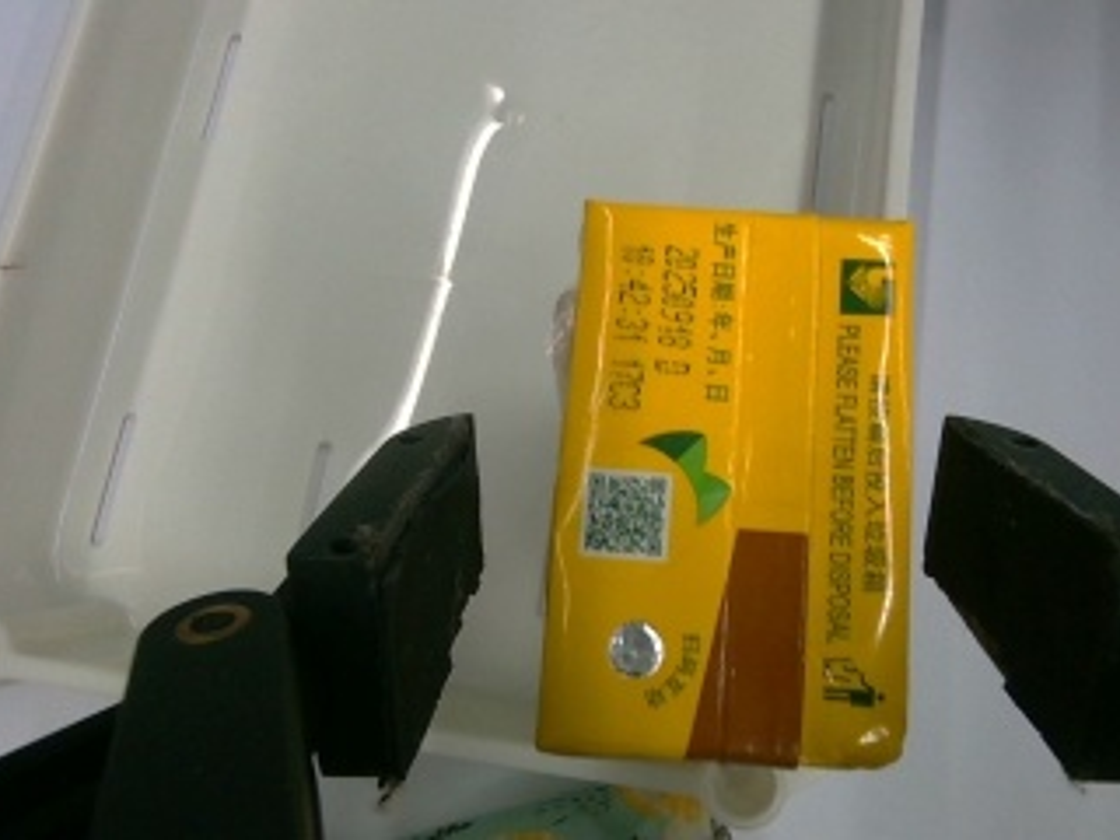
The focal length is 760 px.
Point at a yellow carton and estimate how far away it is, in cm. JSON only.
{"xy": [726, 642], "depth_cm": 8.6}
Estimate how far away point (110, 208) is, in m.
0.199
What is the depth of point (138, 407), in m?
0.203
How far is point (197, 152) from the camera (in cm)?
21.6
